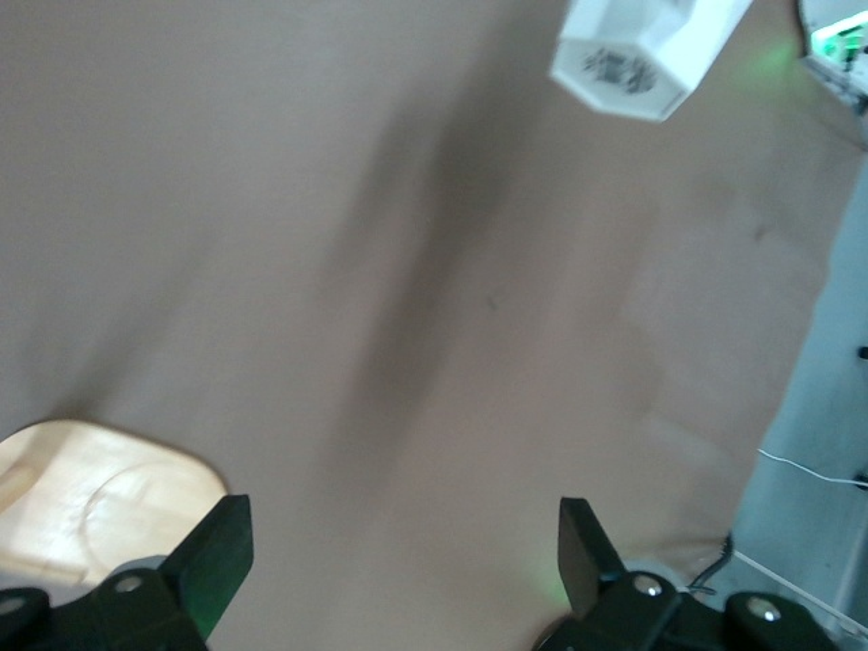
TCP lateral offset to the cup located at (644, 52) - 14 centimetres right
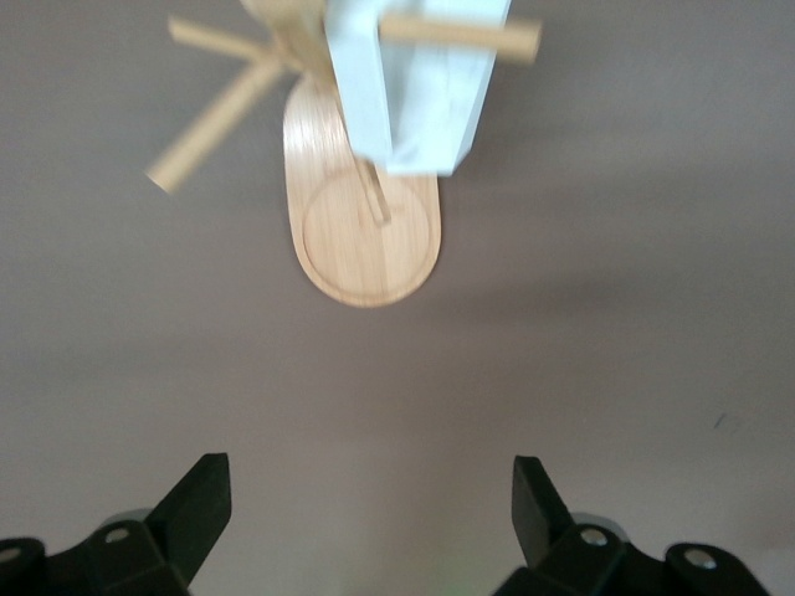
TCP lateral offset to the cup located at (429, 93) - 2 centimetres right
